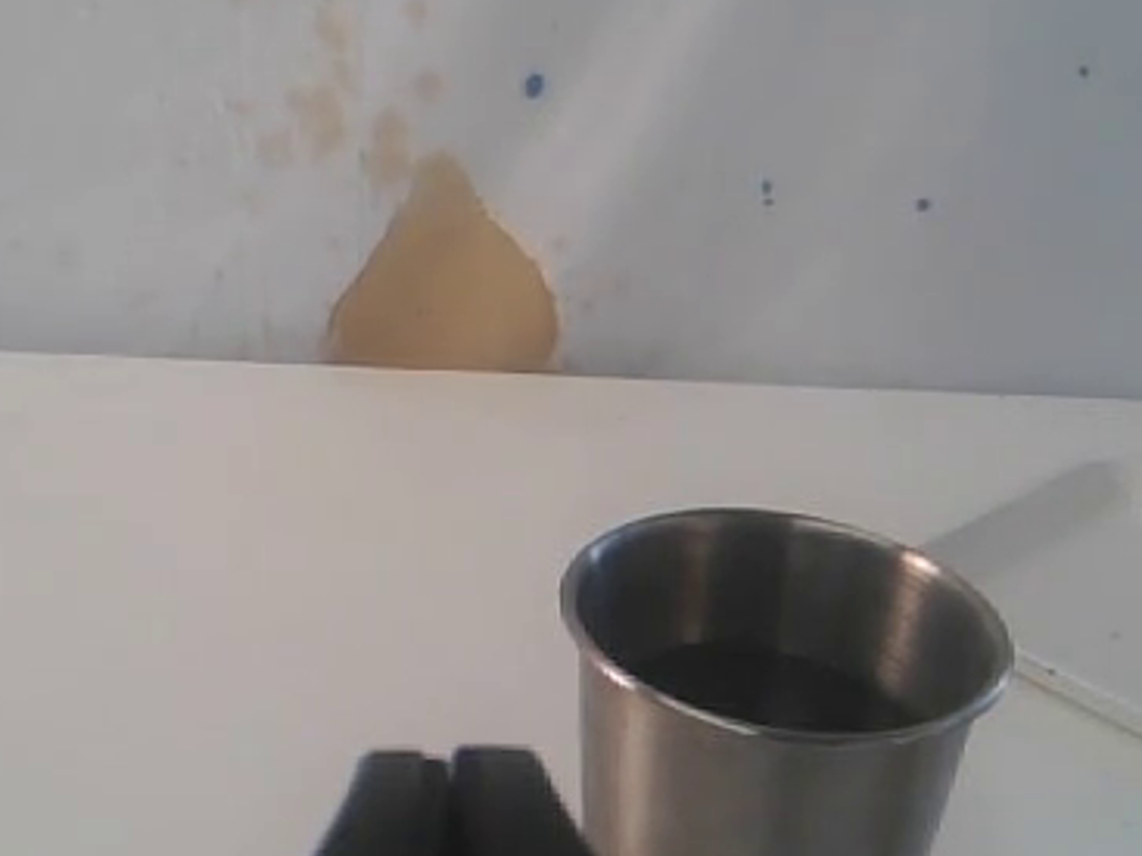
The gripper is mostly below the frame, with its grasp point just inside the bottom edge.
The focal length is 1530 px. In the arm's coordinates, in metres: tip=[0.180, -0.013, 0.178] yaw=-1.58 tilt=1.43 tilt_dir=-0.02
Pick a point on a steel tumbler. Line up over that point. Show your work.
Steel tumbler: pixel (785, 807)
Spot straight below the gripper: below the image
Offset right in the image ≈ 0.072 m
Offset up in the image ≈ 0.125 m
Image right, in the arm's axes = (cos(yaw), sin(yaw)) = (cos(-1.58), sin(-1.58)) = (-0.009, -1.000)
Image up, in the arm's axes = (-sin(yaw), cos(yaw)) = (1.000, -0.009)
Move = offset right × image right + offset up × image up = 0.072 × (-0.009, -1.000) + 0.125 × (1.000, -0.009) = (0.124, -0.073) m
Goal = tip + move = (0.180, -0.013) + (0.124, -0.073) = (0.304, -0.086) m
Distance to move = √(0.124² + (-0.073)²) = 0.144 m
Lined up before the move (within 0.02 m)? 0.144 ≥ 0.02, so no
